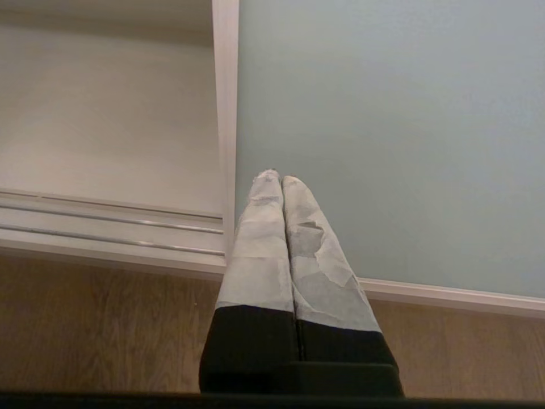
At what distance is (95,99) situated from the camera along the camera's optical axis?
0.763 metres

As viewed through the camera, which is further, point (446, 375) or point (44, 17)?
point (44, 17)

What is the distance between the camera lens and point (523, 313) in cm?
74.7

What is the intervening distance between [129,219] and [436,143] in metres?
0.541

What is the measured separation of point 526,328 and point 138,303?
0.757 metres

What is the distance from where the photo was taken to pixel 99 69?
798 mm

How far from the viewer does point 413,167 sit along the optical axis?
351 millimetres

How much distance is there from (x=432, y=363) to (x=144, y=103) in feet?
2.538

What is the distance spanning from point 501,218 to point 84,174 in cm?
68.0

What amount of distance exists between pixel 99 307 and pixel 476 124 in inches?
25.83

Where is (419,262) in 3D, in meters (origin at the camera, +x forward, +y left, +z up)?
(0.559, -0.218, -0.086)

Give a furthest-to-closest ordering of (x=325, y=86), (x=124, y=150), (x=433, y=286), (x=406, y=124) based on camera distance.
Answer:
(x=124, y=150) → (x=433, y=286) → (x=406, y=124) → (x=325, y=86)

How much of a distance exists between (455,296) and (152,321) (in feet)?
1.805

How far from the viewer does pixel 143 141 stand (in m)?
0.734

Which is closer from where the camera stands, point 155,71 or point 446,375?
point 446,375

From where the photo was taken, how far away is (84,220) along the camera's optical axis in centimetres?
65.7

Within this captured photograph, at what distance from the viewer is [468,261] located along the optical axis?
0.547m

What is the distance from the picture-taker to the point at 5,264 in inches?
26.42

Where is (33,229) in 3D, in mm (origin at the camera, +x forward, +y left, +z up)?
(641, 440, -46)

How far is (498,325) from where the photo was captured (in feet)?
2.449

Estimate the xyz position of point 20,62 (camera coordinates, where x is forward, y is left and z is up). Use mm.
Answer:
(783, 569, 322)

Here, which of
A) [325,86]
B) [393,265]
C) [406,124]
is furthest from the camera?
[393,265]

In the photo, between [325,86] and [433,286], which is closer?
[325,86]
